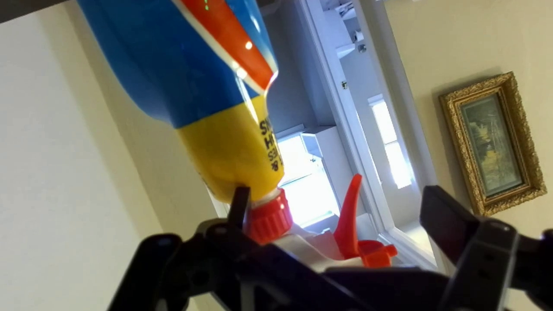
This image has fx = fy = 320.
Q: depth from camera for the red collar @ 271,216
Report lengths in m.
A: 0.165
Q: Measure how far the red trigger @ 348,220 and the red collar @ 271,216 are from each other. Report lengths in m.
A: 0.048
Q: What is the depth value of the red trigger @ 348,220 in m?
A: 0.183
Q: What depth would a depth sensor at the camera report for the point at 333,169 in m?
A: 2.319
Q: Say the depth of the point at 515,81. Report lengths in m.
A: 1.150
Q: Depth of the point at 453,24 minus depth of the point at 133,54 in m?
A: 1.017
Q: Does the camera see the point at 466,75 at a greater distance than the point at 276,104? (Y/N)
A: N
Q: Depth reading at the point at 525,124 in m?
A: 1.169
